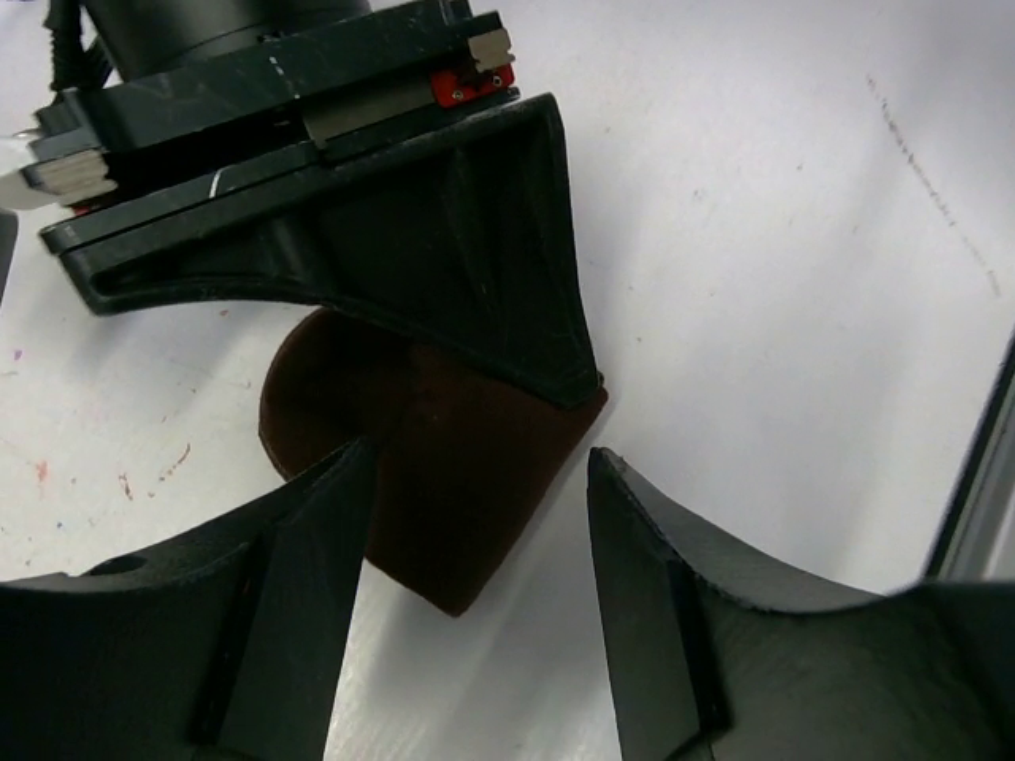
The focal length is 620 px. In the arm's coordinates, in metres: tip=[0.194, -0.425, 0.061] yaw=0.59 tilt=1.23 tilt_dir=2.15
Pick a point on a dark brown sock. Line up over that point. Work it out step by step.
Dark brown sock: pixel (473, 451)
Spot straight below the gripper: (480, 485)
Gap right in the picture ≈ -0.003 m
Gap up in the picture ≈ 0.010 m
Picture right, in the arm's axes = (cos(yaw), sin(yaw)) = (cos(0.59), sin(0.59)) = (0.831, 0.556)
Picture up, in the arm's axes = (-sin(yaw), cos(yaw)) = (-0.556, 0.831)
Move = gap right · picture right + gap up · picture up = -0.003 · (0.831, 0.556) + 0.010 · (-0.556, 0.831) = (-0.008, 0.007) m
New position = tip + move = (0.194, -0.425) + (-0.008, 0.007) = (0.186, -0.418) m
Distance to move = √((-0.008)² + 0.007²) = 0.011 m
Lined up already (within 0.02 m)? 0.011 < 0.02, so yes
